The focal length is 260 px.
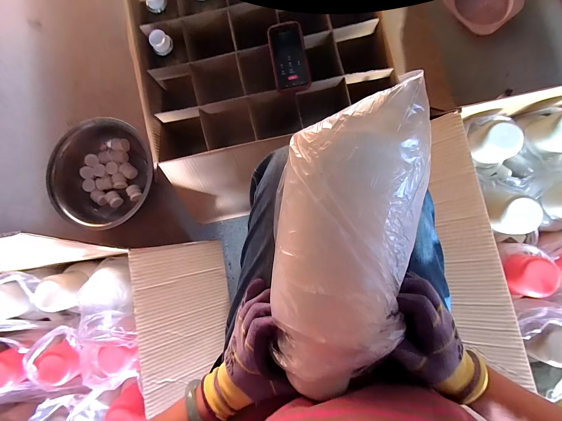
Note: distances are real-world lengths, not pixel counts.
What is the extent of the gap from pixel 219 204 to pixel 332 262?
550mm

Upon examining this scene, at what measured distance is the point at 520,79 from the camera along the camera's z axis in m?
0.795

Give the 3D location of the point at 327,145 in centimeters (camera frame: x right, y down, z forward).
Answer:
(4.2, -5.8, 23.6)

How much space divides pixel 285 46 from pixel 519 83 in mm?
743

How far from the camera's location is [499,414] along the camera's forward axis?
0.283 metres

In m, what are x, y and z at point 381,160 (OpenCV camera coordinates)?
(0.081, -0.040, 0.210)

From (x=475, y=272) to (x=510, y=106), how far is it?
356mm

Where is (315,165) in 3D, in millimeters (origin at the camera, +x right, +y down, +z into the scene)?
(32, -42, 247)

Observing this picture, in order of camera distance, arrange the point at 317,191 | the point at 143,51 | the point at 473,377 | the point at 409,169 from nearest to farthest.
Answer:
the point at 409,169 < the point at 317,191 < the point at 473,377 < the point at 143,51

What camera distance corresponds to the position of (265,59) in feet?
2.119

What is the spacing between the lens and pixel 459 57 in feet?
2.694

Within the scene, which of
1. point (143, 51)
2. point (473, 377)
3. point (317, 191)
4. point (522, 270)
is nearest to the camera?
point (317, 191)

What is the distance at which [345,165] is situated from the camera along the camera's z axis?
226 millimetres

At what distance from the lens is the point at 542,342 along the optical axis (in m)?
0.493

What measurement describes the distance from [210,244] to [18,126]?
2.893 feet

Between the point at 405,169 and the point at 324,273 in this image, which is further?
the point at 324,273

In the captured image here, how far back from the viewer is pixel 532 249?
0.552 meters

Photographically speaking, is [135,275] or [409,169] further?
[135,275]

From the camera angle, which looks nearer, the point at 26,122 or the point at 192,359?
the point at 192,359

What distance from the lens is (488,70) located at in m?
0.812

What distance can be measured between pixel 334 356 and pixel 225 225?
639 millimetres

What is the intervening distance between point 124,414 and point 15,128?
100.4cm

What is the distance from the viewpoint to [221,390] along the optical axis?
328 mm
